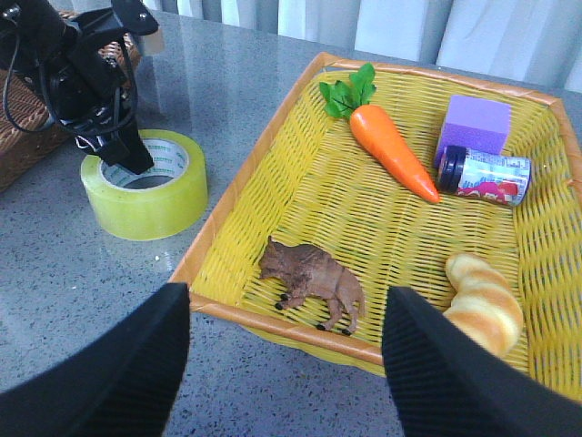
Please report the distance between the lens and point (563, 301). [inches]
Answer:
13.0 in
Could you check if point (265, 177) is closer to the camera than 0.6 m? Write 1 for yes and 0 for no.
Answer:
1
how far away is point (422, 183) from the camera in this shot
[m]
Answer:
0.451 m
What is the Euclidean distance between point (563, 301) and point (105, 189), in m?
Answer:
0.372 m
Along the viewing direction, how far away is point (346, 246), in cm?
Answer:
40.6 cm
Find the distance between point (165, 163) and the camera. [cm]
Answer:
46.4 cm
